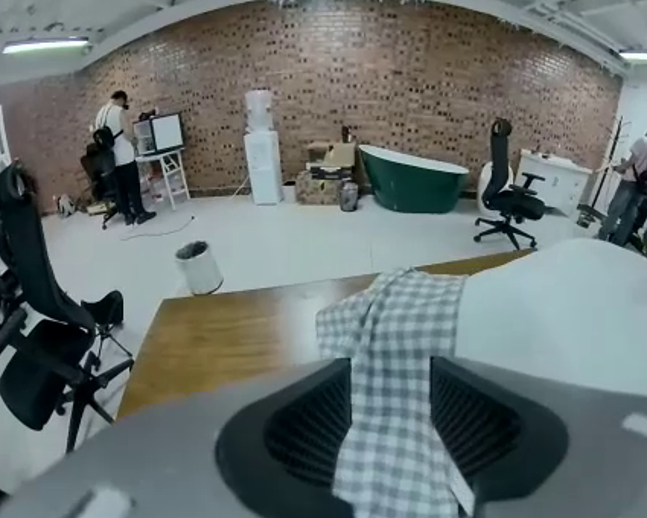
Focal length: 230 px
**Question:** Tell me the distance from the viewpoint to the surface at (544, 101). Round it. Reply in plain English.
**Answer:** It's 1.8 m away.

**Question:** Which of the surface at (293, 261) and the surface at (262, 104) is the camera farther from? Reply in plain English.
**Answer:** That would be the surface at (262, 104).

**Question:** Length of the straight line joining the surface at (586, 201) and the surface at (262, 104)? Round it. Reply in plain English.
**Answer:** Around 5.3 m, point to point.

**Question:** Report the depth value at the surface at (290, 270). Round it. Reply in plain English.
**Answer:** The depth is 1.7 m.

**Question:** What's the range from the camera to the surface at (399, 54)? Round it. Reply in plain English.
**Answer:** 2.0 m.

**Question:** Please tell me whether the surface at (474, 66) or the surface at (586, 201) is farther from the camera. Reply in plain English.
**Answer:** My answer is the surface at (586, 201).

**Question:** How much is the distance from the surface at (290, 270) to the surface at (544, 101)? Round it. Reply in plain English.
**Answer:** The distance is about 3.9 m.

